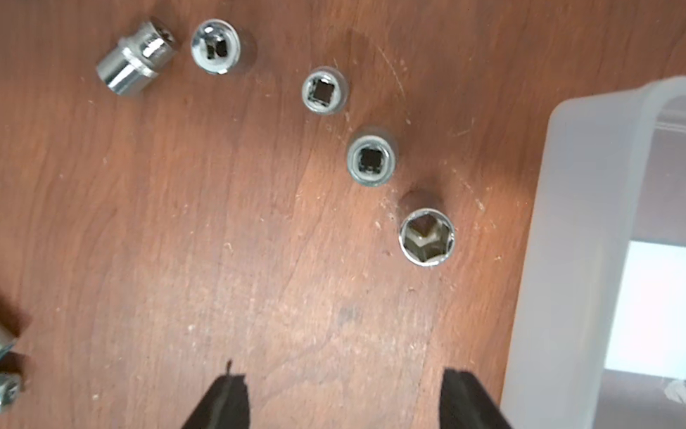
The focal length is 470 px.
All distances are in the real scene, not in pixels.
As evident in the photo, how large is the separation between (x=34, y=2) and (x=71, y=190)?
0.216 ft

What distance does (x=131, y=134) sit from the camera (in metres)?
0.176

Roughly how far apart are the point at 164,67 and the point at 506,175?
0.425 feet

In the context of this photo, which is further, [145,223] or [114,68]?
[145,223]

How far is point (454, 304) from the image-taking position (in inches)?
7.24

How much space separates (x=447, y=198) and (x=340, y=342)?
0.216ft

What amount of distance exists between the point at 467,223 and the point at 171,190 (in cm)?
11.1

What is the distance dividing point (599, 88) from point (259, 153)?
0.124 metres

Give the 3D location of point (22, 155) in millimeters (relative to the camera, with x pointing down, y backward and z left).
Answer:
(-22, -180, 122)

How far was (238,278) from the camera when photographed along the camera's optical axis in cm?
18.7

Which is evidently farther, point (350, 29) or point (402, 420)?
point (402, 420)

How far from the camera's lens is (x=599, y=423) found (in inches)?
7.49

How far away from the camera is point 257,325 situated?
19.2 centimetres

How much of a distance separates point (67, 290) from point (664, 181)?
22.5cm

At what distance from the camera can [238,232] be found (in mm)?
183

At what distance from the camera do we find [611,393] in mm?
187

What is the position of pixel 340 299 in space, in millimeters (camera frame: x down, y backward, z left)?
(28, -187, 1)

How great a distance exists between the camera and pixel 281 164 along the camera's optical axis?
17.5 centimetres

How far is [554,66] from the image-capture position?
0.528 ft

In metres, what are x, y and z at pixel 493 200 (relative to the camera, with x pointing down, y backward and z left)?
(-0.006, -0.173, -0.055)

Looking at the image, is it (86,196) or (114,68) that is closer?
(114,68)
